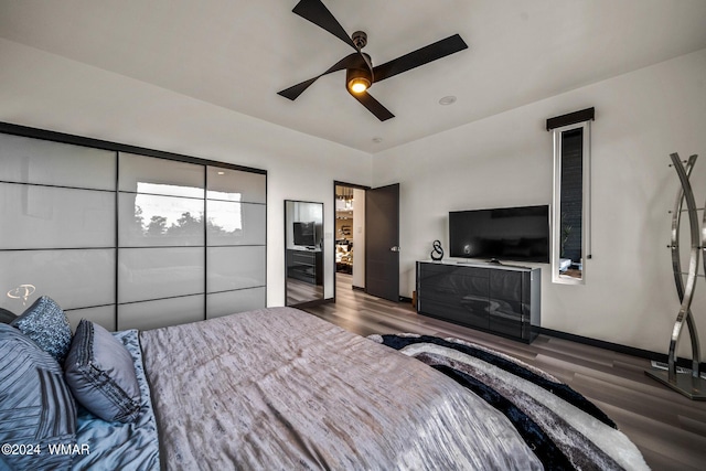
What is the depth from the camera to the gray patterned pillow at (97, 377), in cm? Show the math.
Edge pixels: (100, 325), (101, 419)
Real span across the view ≈ 35.2 cm
Span in the image = √((101 - 100)² + (419 - 325)²) = 94 px
Focal length ≈ 260 px
Depth = focal length · real span / span in the image = 260 · 35.2 / 94 = 97.4 cm
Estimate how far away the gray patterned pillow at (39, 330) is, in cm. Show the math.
Edge pixels: (13, 320), (64, 360)
Real span across the view ≈ 29.2 cm
Span in the image = √((64 - 13)² + (360 - 320)²) = 65 px
Depth = focal length · real span / span in the image = 260 · 29.2 / 65 = 116.8 cm
